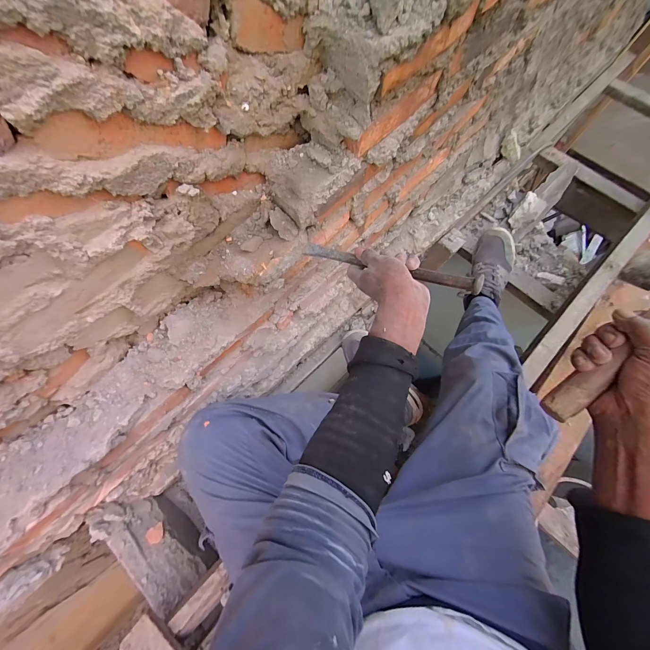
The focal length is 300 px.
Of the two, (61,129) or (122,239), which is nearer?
(61,129)

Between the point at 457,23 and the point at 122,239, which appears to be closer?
the point at 122,239

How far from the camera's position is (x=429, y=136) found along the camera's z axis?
537 millimetres

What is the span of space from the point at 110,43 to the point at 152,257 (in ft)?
0.696

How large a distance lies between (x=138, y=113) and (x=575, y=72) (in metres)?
1.234

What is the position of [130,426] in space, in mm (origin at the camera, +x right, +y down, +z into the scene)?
(-308, 160, 472)

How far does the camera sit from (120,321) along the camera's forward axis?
0.425m

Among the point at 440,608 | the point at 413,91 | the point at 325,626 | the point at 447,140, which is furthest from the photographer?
the point at 447,140

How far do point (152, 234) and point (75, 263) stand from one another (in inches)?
3.41

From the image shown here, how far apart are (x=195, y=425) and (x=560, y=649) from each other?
53.7 cm

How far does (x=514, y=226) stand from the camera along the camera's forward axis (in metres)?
0.959

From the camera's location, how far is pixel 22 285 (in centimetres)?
30.6

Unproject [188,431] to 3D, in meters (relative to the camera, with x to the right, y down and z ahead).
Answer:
(-0.219, 0.172, 0.480)

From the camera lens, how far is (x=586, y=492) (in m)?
0.337

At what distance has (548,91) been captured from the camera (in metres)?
0.848

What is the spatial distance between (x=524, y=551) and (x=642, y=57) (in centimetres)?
180.7

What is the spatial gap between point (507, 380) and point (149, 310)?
608mm

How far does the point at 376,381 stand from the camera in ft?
1.051

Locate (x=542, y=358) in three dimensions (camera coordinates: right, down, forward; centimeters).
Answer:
(48.9, 7.6, 67.0)

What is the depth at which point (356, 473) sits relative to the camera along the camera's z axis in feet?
0.946

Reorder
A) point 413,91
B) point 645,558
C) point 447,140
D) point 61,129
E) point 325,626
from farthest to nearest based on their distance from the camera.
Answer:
point 447,140 → point 413,91 → point 645,558 → point 61,129 → point 325,626

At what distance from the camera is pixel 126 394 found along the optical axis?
1.534 feet

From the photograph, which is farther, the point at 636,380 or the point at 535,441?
the point at 535,441
